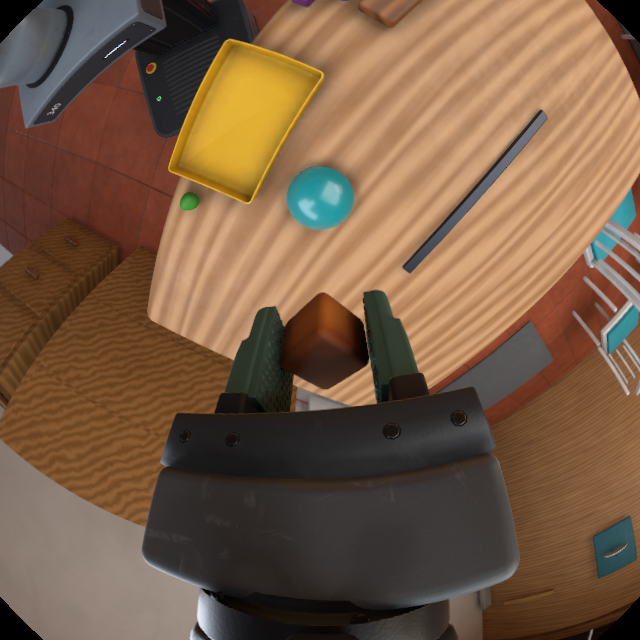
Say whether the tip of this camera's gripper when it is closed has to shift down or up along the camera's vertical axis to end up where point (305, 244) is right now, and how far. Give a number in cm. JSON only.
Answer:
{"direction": "up", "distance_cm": 13.1}

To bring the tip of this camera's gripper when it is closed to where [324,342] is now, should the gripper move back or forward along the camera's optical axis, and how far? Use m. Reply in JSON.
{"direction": "back", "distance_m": 0.035}

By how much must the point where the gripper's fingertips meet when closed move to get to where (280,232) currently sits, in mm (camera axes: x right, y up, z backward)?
(-68, 149, -271)

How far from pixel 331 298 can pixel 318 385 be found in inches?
1.58

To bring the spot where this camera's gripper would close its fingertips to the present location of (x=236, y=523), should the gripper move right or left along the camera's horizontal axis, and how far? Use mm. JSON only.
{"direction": "left", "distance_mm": 23}

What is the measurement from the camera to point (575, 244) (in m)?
0.359

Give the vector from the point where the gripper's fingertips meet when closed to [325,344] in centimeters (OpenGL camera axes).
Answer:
(-0.1, -0.5, 3.5)

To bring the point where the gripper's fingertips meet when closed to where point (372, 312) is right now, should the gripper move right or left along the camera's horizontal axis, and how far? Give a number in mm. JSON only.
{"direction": "right", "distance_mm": 19}

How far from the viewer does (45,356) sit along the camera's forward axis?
551 millimetres

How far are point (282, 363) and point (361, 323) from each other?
0.042 m

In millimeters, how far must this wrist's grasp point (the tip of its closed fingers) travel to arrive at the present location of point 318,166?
290

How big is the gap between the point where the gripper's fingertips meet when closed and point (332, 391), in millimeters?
595

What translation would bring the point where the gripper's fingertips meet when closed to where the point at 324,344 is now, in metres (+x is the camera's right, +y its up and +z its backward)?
(-0.001, -0.005, 0.035)

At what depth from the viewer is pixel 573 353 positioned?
5.872 ft

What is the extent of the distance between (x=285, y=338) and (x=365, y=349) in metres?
0.036

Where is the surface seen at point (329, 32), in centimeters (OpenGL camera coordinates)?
(1.3, 39.5, -18.7)

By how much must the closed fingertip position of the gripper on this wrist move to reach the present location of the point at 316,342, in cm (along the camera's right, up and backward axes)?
(-0.4, -0.5, 3.5)

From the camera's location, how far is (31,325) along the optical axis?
23.47 inches

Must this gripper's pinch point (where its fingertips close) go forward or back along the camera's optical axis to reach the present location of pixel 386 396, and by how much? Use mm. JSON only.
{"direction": "back", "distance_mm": 50}

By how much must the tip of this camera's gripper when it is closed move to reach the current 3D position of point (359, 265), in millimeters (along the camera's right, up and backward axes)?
(67, 100, -308)
